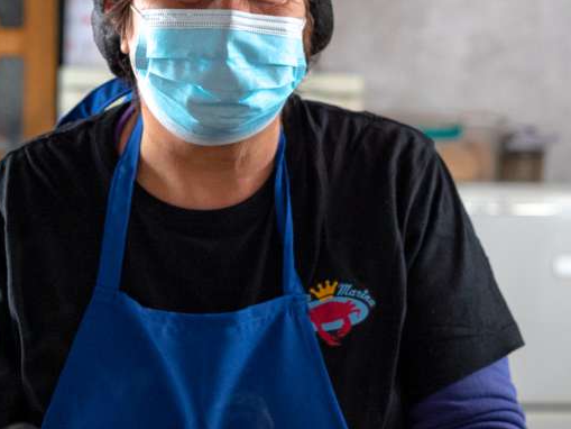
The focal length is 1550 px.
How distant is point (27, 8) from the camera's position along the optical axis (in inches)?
167

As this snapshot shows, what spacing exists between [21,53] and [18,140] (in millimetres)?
241

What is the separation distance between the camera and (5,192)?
1.71m

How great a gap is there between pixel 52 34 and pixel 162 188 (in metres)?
2.61

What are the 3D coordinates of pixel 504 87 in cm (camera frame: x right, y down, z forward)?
(66, -38, 479)

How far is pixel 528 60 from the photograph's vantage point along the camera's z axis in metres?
4.79

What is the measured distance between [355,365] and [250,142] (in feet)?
0.92

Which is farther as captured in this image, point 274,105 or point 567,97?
point 567,97

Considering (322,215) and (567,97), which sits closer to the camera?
(322,215)

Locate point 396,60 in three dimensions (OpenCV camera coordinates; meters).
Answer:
(0.33, -0.46, 4.71)

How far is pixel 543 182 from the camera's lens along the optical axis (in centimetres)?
470

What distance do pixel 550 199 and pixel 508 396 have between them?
2.44m

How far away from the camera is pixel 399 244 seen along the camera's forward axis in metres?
1.71

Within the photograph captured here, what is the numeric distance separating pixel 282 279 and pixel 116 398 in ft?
0.74

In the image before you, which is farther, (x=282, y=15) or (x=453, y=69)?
(x=453, y=69)

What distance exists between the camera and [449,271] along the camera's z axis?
1720 millimetres

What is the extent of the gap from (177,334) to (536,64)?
329cm

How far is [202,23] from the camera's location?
171 cm

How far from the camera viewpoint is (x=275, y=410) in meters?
1.67

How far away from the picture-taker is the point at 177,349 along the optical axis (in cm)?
167

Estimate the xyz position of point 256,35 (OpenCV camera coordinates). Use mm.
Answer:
(-33, -197, 1717)
